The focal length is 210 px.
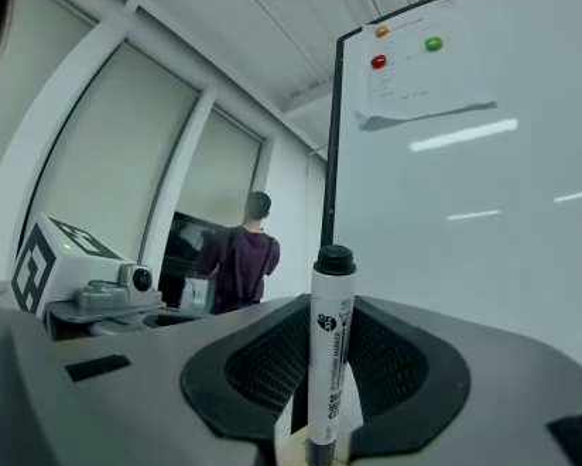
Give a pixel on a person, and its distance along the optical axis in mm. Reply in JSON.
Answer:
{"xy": [247, 260], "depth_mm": 1381}

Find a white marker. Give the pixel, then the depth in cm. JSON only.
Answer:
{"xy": [329, 353], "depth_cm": 9.4}

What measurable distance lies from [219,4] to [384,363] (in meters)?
2.028

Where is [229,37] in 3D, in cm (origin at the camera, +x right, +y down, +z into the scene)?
(-58.5, -155.7, 130.5)

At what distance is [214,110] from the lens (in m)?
1.849

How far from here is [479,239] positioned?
6.26 inches

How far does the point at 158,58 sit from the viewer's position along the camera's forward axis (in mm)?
1322

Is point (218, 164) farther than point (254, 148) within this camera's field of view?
No

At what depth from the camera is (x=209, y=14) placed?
1.104 metres

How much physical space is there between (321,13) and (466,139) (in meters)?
1.640

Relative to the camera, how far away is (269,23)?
1.150m

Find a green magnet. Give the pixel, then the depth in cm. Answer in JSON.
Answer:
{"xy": [434, 44], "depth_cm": 19.8}

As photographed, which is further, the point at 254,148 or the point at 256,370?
the point at 254,148

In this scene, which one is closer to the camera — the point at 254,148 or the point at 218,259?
the point at 218,259

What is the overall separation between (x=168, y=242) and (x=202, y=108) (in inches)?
45.63

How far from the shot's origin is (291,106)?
1.896m

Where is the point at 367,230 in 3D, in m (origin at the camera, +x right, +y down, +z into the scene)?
(0.092, -0.001, 0.247)

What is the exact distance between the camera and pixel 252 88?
5.547 feet

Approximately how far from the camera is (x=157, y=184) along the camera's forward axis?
1593 millimetres

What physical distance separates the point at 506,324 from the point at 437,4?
52.9 cm
